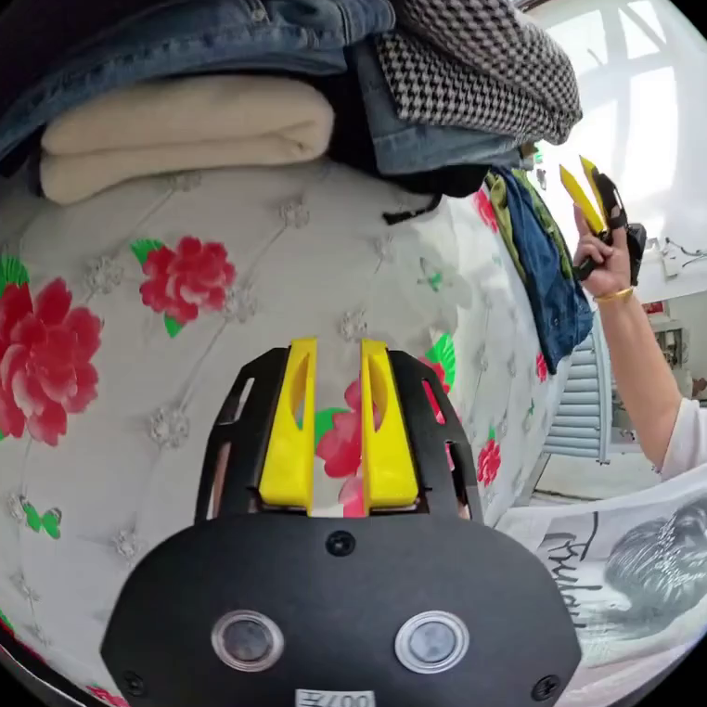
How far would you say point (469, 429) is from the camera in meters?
0.320

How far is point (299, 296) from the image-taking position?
0.711 feet

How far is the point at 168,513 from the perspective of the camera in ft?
0.457

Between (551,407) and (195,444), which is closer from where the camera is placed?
(195,444)

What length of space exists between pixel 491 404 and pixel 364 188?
0.341m

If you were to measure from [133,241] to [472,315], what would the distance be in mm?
401

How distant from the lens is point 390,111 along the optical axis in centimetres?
15.4

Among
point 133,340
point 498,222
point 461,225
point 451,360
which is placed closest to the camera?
point 133,340

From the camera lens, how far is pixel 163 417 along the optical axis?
0.493 feet

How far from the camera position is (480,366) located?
1.129 ft

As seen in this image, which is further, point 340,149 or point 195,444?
point 340,149

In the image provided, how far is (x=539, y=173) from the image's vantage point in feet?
3.148

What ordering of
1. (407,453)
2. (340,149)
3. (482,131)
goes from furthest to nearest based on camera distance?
(340,149) → (482,131) → (407,453)

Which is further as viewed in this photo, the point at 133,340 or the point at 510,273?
the point at 510,273

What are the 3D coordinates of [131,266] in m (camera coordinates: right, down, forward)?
(-0.166, -0.063, 0.145)

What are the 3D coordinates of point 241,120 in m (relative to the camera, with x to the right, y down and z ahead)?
(-0.078, -0.165, 0.128)

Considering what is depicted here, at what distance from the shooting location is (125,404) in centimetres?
13.6

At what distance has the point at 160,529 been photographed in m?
0.134

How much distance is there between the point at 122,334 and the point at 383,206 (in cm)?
30.2

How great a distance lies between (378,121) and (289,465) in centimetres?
25.0

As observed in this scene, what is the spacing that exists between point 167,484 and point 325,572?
0.170 m

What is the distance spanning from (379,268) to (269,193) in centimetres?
13.7

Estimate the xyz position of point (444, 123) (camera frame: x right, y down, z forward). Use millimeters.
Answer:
(80, -194, 161)
